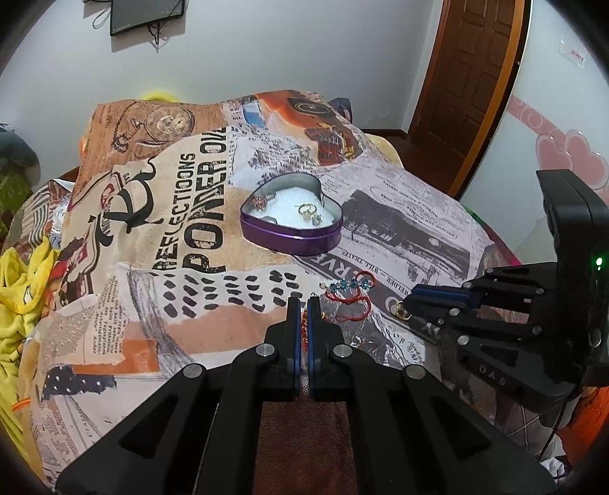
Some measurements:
- Need the closer of the printed bedspread @ (157, 284) and the purple heart-shaped tin @ (267, 234) to the camera.
- the printed bedspread
- What gripper opening do I need for the purple heart-shaped tin @ (267, 234)? A rough figure will do. Spell it out.
- ten centimetres
